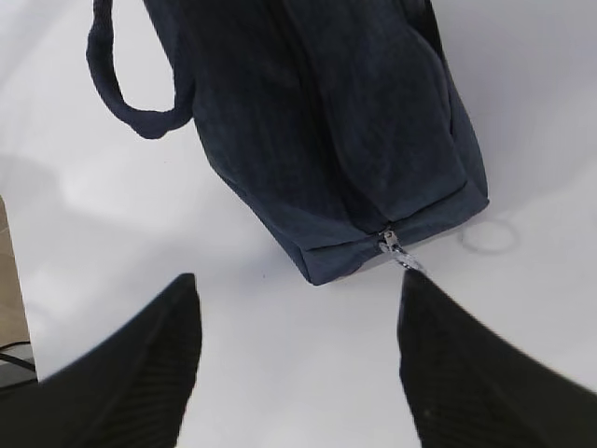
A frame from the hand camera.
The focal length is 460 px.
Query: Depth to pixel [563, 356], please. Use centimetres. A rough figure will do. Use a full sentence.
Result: As far as I can tell, pixel [563, 356] is 27 cm from the camera.
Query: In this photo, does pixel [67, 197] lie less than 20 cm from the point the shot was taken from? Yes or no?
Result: No
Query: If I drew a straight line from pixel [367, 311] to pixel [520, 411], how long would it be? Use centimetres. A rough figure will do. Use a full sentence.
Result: The distance separating pixel [367, 311] and pixel [520, 411] is roughly 25 cm.
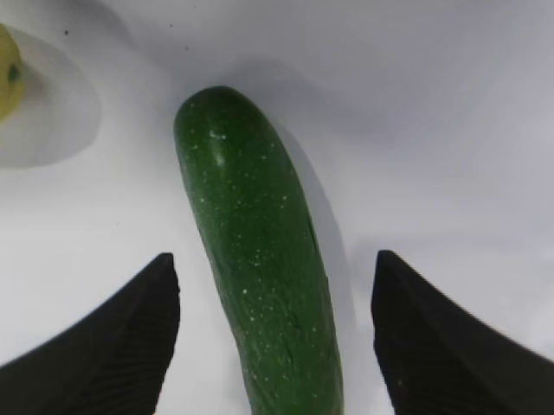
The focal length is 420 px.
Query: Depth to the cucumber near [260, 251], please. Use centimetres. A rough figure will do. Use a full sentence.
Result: As far as I can tell, the cucumber near [260, 251] is 14 cm from the camera.
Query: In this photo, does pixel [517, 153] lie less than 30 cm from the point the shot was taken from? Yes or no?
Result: Yes
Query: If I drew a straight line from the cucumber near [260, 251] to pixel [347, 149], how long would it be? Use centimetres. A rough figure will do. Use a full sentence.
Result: The distance separating the cucumber near [260, 251] and pixel [347, 149] is roughly 7 cm.
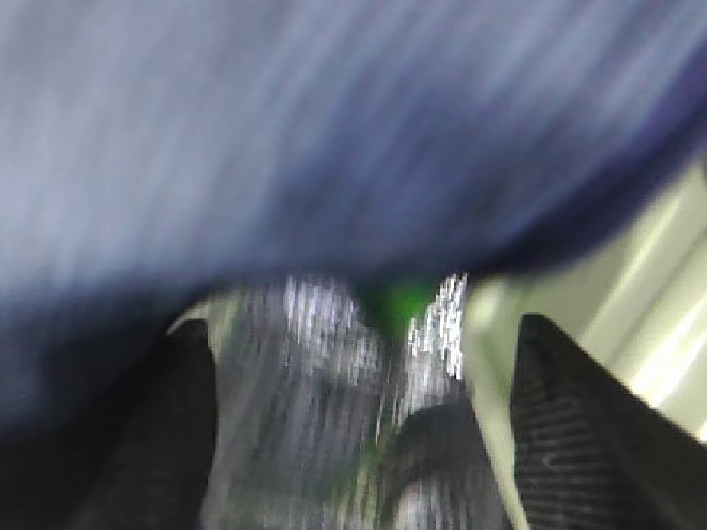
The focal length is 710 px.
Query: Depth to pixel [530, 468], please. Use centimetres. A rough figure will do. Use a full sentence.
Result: As far as I can tell, pixel [530, 468] is 9 cm from the camera.
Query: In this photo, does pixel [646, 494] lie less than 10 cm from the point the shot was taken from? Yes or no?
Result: Yes
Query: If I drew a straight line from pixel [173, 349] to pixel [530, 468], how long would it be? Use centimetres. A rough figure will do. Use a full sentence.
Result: The distance separating pixel [173, 349] and pixel [530, 468] is roughly 5 cm.
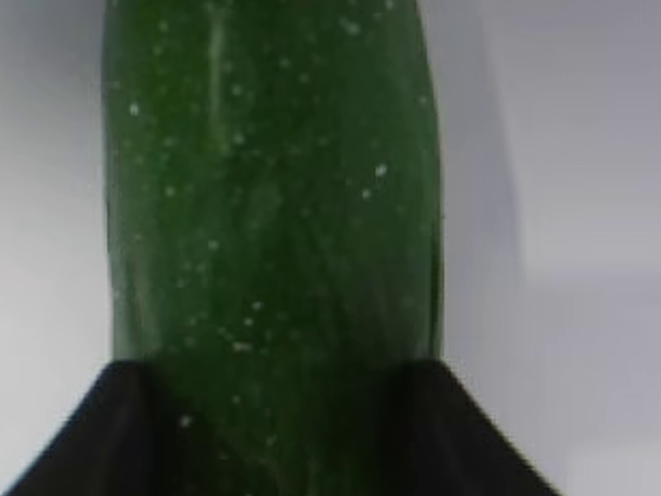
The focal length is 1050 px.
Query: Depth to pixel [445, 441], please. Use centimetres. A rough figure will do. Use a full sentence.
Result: As far as I can tell, pixel [445, 441] is 10 cm from the camera.
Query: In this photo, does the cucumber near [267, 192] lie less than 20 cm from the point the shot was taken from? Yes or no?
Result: Yes
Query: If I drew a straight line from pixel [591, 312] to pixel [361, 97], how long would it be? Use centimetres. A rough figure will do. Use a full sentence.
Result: The distance separating pixel [591, 312] and pixel [361, 97] is roughly 7 cm.
